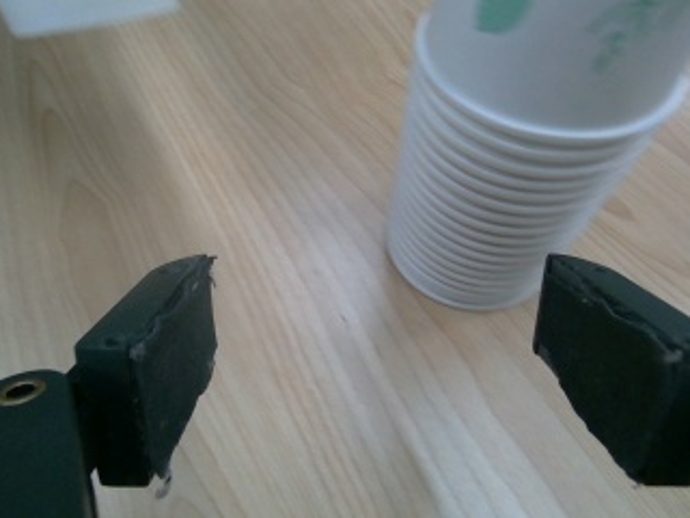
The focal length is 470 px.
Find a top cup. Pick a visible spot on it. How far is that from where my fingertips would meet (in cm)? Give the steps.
Where the fingertips would meet: pixel (374, 294), depth ≈ 11.2 cm
Top cup: pixel (568, 65), depth ≈ 10.1 cm
Forward = object depth - fingertip depth = 10.1 - 11.2 = -1.1 cm
Right of the fingertips ≈ 4.1 cm
Down from the fingertips ≈ -5.1 cm
Straight-line distance = √(forward² + right² + down²) = √((-1.1)² + 4.1² + (-5.1)²) = 6.6 cm
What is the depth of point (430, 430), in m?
0.165
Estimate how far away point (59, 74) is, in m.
0.270
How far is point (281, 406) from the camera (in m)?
0.170
